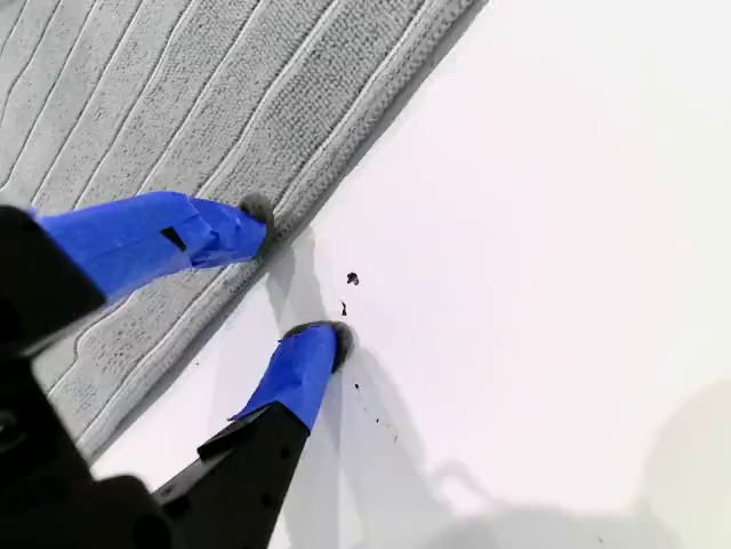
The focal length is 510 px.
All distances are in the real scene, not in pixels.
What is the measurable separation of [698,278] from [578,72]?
47 mm

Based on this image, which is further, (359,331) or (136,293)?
(136,293)

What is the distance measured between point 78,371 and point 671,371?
0.195m

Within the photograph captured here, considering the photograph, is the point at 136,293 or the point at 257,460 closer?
the point at 257,460

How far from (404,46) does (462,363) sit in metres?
0.077

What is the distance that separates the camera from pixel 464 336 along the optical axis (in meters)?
0.115

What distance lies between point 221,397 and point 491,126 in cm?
10.9

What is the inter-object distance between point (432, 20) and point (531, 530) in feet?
0.376

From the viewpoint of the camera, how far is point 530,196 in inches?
4.30

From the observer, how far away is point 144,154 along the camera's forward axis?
17.4 cm

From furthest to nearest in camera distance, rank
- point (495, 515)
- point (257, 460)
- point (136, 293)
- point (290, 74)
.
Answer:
point (136, 293) > point (290, 74) > point (495, 515) > point (257, 460)

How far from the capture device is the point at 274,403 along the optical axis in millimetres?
98

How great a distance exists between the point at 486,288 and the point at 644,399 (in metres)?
0.037

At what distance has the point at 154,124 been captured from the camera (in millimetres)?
175

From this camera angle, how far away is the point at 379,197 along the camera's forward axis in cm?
13.0

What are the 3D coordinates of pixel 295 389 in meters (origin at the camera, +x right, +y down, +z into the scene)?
(-0.015, 0.023, 0.104)

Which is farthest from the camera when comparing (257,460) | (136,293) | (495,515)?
(136,293)

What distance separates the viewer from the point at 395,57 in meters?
0.128

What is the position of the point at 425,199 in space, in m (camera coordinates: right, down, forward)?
(0.013, -0.018, 0.123)

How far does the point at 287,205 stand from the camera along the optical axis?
0.146 metres

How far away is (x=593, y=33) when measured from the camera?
105 mm

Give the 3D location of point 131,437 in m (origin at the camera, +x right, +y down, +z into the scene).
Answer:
(-0.083, 0.057, 0.180)

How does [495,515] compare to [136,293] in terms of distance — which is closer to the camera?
[495,515]
